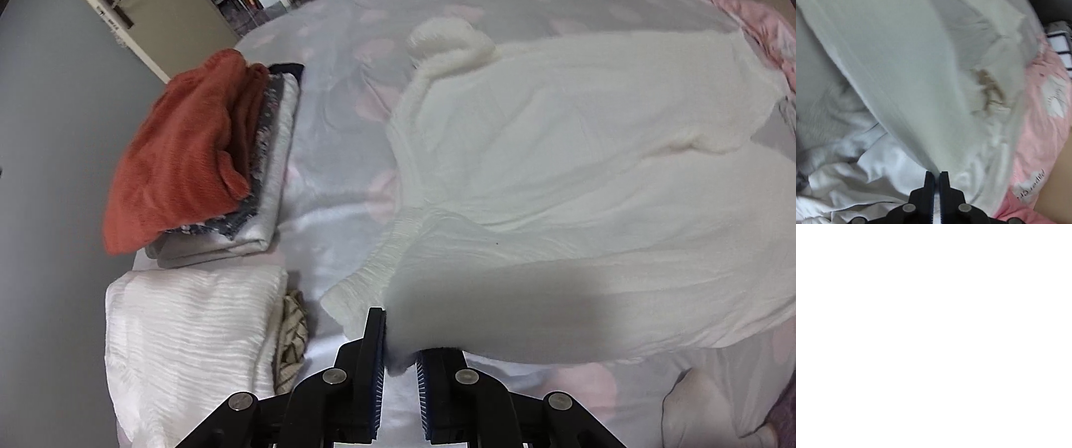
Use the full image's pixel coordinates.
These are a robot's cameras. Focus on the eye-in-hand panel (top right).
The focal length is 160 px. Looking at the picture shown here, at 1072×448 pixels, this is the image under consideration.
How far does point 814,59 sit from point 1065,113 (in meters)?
0.73

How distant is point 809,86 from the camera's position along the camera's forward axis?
6.64 inches

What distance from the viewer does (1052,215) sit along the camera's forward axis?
334mm

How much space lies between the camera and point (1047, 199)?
1.264ft

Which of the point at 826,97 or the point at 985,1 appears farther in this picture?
the point at 985,1

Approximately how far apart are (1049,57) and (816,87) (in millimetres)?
713

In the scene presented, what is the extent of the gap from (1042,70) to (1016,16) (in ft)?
0.73

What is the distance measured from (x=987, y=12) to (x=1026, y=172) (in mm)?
447

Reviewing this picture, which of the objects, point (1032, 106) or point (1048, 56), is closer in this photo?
point (1032, 106)

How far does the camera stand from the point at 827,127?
0.577 feet

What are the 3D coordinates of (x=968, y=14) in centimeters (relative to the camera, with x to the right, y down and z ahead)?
(7.7, -23.3, 33.2)

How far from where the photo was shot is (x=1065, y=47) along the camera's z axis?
71.2cm

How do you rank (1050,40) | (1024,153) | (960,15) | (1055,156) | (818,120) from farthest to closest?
(1050,40) → (1055,156) → (1024,153) → (960,15) → (818,120)

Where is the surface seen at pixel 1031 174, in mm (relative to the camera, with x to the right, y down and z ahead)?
(275, 168, 377)

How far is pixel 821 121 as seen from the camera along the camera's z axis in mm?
173

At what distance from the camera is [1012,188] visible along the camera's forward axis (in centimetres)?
36.9

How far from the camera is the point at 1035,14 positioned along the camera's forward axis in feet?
2.08

